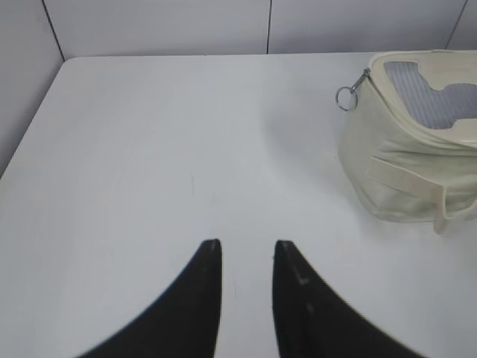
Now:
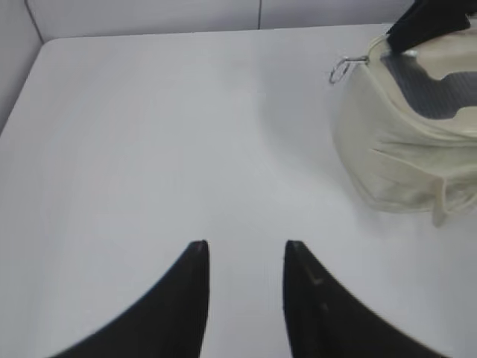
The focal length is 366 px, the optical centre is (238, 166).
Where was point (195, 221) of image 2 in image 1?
[203, 225]
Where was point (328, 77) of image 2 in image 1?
[334, 96]
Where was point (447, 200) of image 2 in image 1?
[448, 208]
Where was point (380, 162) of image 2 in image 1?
[382, 171]
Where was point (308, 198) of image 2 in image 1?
[313, 207]
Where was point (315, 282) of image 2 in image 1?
on the gripper
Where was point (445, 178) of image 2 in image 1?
[445, 186]
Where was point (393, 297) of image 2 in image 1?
[396, 303]
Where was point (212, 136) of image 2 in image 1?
[221, 147]
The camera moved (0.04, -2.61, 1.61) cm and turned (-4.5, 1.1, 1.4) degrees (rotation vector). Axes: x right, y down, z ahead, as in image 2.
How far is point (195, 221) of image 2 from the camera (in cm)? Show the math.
Match in image 1: (203, 225)
Lens distortion: small
With the camera's turn undone = (203, 225) rotated by (4.5, -1.1, -1.4) degrees = (197, 197)
Parallax in y = 197 − 221 = -24 px
Pixels from centre = 197 − 166 = 31 px
Depth = (focal length × move down − pixels from centre × move ahead) ÷ parallax = (366 × (-2.61) − 31 × 1.61) ÷ (-24) = (-955.26 − 49.91) ÷ (-24) = -1005.17 ÷ (-24) = 41.9 cm
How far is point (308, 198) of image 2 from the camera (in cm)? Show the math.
Match in image 1: (313, 207)
Lens distortion: small
With the camera's turn undone = (313, 207) rotated by (4.5, -1.1, -1.4) degrees = (306, 176)
Parallax in y = 176 − 198 = -22 px
Pixels from centre = 176 − 166 = 10 px
Depth = (focal length × move down − pixels from centre × move ahead) ÷ parallax = (366 × (-2.61) − 10 × 1.61) ÷ (-22) = (-955.26 − 16.1) ÷ (-22) = -971.36 ÷ (-22) = 44.2 cm
